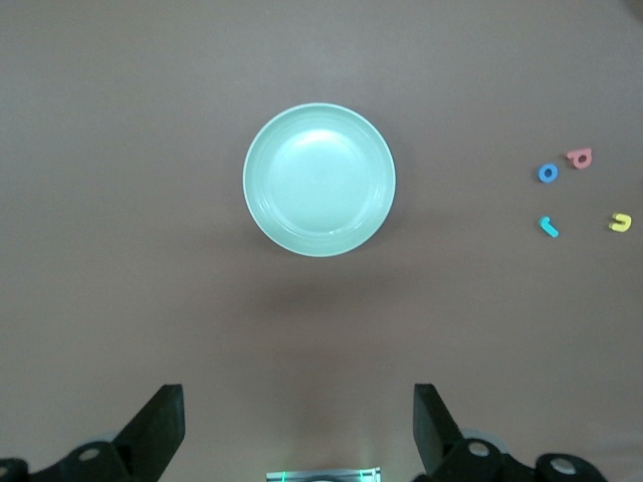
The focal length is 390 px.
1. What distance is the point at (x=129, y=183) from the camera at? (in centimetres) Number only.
53
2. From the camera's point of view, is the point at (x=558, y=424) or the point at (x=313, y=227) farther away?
point at (x=558, y=424)
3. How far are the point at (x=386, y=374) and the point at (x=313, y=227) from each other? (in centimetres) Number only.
26
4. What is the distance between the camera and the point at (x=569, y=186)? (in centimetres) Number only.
53
